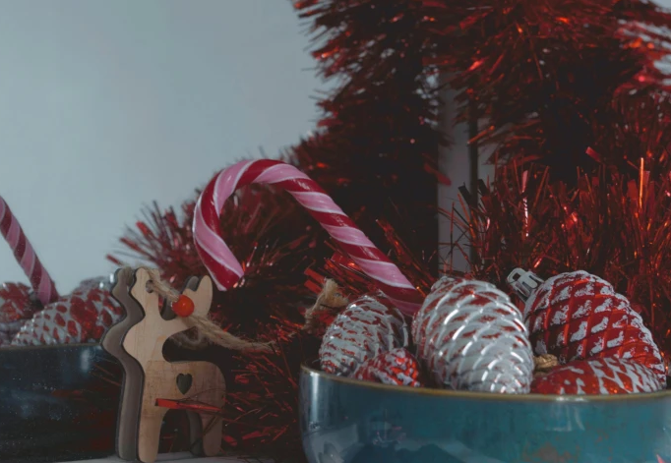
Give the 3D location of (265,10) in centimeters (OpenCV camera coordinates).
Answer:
(-12, -38, 121)

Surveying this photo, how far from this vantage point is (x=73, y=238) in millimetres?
1104

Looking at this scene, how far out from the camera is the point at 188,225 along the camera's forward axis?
66 centimetres

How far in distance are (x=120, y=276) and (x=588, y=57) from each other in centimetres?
39

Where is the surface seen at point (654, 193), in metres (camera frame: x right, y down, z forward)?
(0.20, -0.02, 0.45)

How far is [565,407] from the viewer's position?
0.27 m

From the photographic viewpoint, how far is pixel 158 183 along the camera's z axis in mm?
1162

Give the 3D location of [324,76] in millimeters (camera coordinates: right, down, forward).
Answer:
(-11, -156, 717)

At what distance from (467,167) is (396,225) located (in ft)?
0.26

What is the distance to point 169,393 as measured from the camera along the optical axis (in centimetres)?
43

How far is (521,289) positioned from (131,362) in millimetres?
226

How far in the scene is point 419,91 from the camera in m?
0.65

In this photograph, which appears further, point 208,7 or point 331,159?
point 208,7

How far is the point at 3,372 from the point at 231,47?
0.88 meters

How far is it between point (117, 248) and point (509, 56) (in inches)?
23.8

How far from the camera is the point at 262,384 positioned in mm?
427

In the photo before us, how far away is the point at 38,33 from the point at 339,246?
2.80 ft

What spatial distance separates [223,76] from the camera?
1.19 meters

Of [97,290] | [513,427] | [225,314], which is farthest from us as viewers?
[225,314]

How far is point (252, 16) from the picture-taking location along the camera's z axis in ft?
3.98

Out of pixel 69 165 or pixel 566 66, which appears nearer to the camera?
pixel 566 66

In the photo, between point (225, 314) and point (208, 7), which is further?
point (208, 7)

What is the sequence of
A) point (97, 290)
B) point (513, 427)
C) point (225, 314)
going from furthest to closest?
point (225, 314)
point (97, 290)
point (513, 427)
